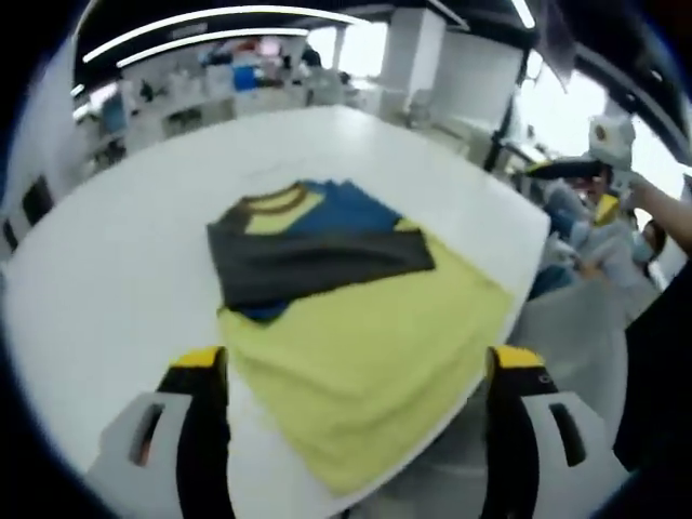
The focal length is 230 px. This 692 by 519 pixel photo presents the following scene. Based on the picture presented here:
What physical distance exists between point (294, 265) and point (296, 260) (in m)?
0.010

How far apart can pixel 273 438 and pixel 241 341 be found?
0.358 feet

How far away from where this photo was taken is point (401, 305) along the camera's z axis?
286mm

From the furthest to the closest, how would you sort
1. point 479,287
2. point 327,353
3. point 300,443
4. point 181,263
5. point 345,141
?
point 345,141 > point 479,287 > point 181,263 > point 327,353 > point 300,443

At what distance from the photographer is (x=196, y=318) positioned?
22.5 cm

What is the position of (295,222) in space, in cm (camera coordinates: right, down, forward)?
(-9.6, -5.2, 36.3)

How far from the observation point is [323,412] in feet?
0.600

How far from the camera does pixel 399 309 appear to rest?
281 mm

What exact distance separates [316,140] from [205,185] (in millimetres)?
380

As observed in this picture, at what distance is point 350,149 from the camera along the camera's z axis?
629 mm

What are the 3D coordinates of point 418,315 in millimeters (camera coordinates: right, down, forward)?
(81, 77, 279)

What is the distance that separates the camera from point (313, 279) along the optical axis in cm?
28.7

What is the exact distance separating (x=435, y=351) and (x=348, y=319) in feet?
0.365

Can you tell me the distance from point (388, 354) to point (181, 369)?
0.211 meters

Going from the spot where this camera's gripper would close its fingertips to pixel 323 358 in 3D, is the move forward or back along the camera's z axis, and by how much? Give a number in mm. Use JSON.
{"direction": "forward", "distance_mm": 98}

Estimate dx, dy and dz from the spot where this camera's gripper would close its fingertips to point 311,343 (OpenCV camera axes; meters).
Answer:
(-0.044, 0.045, 0.108)

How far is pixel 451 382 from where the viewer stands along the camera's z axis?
8.65 inches

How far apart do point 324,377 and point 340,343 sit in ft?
0.144

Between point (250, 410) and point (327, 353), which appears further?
point (327, 353)

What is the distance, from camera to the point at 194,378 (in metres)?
0.067

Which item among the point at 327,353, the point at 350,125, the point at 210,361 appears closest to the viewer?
the point at 210,361

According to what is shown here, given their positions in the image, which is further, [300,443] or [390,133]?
[390,133]

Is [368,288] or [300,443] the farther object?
[368,288]

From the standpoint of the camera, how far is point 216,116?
324.3 centimetres

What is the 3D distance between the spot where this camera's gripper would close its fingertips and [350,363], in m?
0.118

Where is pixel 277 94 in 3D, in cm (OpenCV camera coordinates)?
(-79.9, -164.3, 185.9)

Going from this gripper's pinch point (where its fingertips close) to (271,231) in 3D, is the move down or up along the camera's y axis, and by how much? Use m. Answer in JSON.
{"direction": "up", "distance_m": 0.085}
